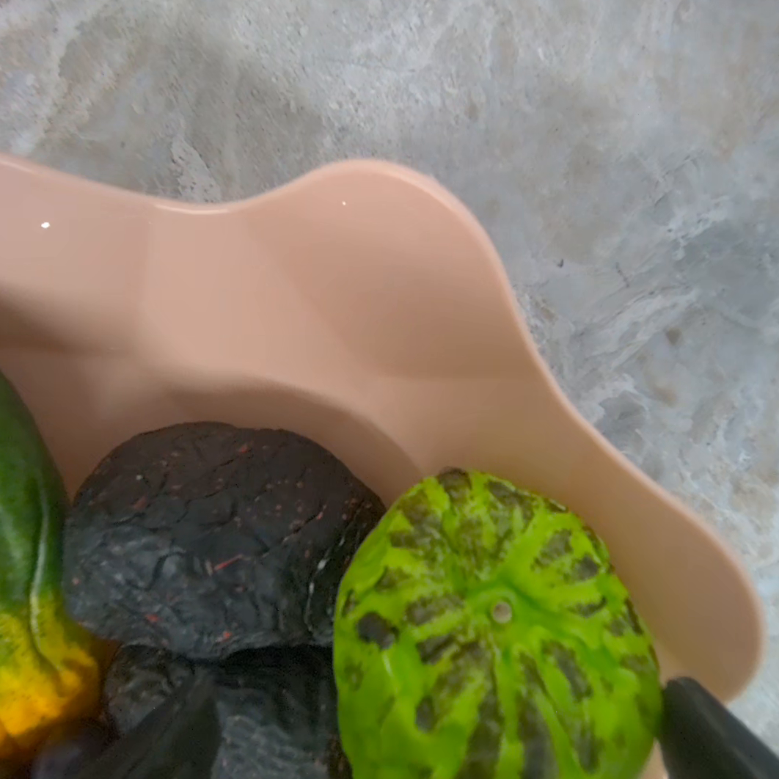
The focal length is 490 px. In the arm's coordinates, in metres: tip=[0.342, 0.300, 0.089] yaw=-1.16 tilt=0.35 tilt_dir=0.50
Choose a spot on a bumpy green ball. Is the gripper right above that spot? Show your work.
Bumpy green ball: at (498, 661)
Where the gripper would land: (449, 705)
Gap right in the image: about 0.009 m
Gap up in the image: about 0.017 m
Image right, in the arm's axes = (cos(yaw), sin(yaw)) = (cos(-1.16), sin(-1.16)) = (0.399, -0.917)
Image up, in the arm's axes = (-sin(yaw), cos(yaw)) = (0.917, 0.399)
Move = gap right * image right + gap up * image up = 0.009 * (0.399, -0.917) + 0.017 * (0.917, 0.399) = (0.019, -0.001) m
Target = tip + move = (0.342, 0.300) + (0.019, -0.001) = (0.361, 0.299) m
Length of the move = sqrt(0.019^2 + (-0.001)^2) = 0.019 m
Lined up (within 0.02 m)? 0.019 < 0.02, so yes
